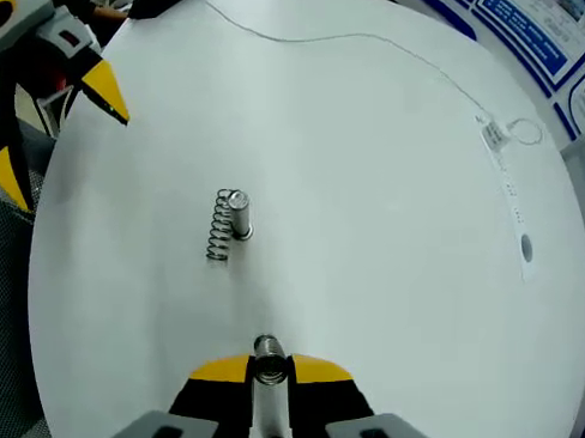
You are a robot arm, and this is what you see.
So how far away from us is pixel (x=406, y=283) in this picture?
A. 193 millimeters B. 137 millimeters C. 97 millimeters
A. 193 millimeters

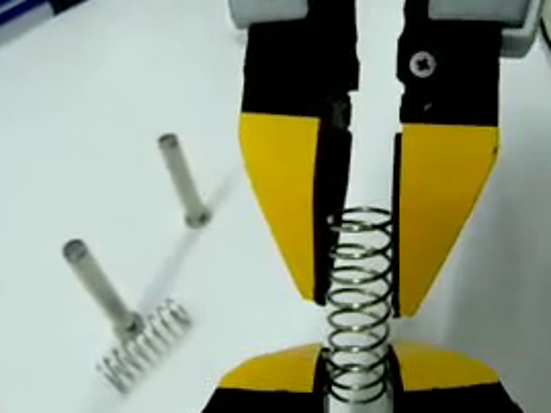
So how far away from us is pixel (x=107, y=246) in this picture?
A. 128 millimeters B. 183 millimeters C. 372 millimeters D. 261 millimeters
D. 261 millimeters

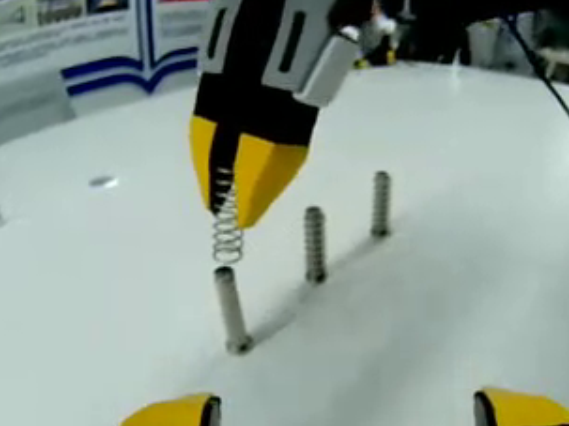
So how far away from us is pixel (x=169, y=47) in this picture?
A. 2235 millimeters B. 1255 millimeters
A. 2235 millimeters

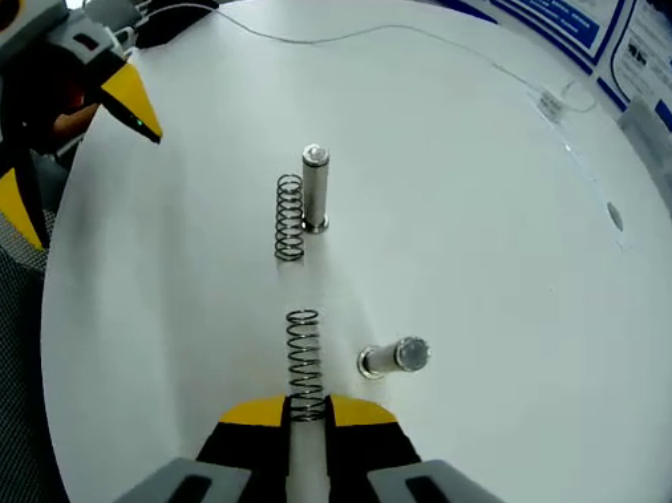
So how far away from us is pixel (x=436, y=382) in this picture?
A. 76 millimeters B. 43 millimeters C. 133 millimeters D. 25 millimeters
C. 133 millimeters

